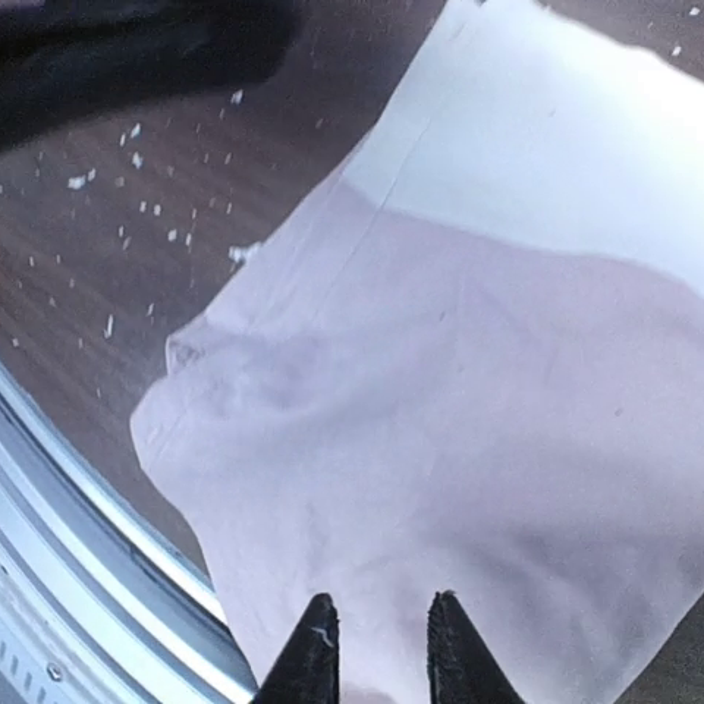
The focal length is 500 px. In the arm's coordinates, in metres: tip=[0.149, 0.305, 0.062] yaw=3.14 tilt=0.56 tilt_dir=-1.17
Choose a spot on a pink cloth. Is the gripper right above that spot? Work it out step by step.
Pink cloth: pixel (496, 377)
Where the gripper would land: (423, 547)
Error right in the image ~ 0.022 m
Error up in the image ~ 0.051 m
Image right, in the arm's axes = (cos(yaw), sin(yaw)) = (cos(3.14), sin(3.14)) = (-1.000, 0.002)
Image up, in the arm's axes = (-sin(yaw), cos(yaw)) = (-0.002, -1.000)
Move = error right * image right + error up * image up = 0.022 * (-1.000, 0.002) + 0.051 * (-0.002, -1.000) = (-0.022, -0.051) m
New position = tip + move = (0.149, 0.305) + (-0.022, -0.051) = (0.127, 0.254) m
Distance to move = sqrt((-0.022)**2 + (-0.051)**2) = 0.056 m
Lined up (within 0.02 m)? 0.056 >= 0.02, so no
